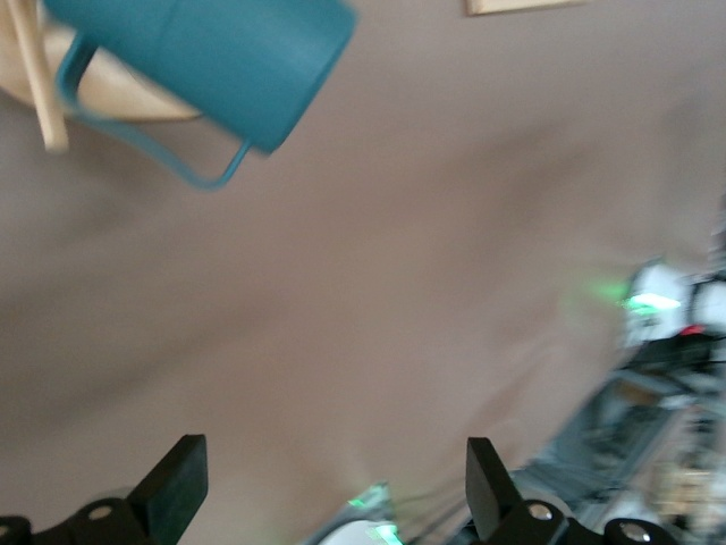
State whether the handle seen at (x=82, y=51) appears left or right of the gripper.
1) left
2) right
1
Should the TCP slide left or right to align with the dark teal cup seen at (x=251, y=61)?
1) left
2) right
1
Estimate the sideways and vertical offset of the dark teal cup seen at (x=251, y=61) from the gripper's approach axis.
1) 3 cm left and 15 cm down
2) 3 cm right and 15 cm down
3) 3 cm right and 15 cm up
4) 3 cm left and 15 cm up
4
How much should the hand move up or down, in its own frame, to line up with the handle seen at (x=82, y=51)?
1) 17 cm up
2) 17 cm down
1
